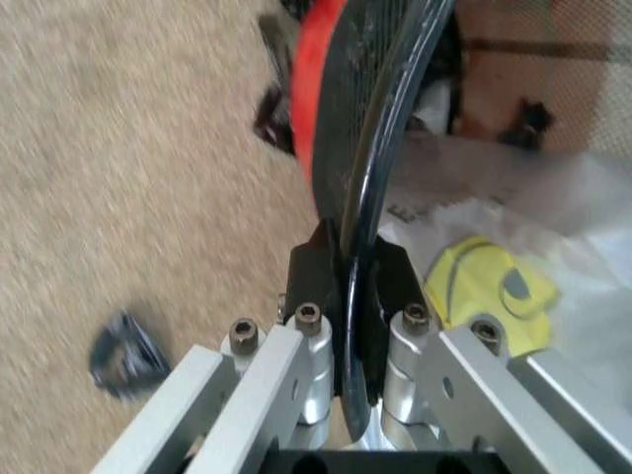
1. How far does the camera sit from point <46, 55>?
Approximately 29.0 cm
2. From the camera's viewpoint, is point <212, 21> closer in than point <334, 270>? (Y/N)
N
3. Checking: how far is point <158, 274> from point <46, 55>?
Approximately 17.8 cm
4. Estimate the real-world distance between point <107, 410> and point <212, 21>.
Approximately 31.3 cm
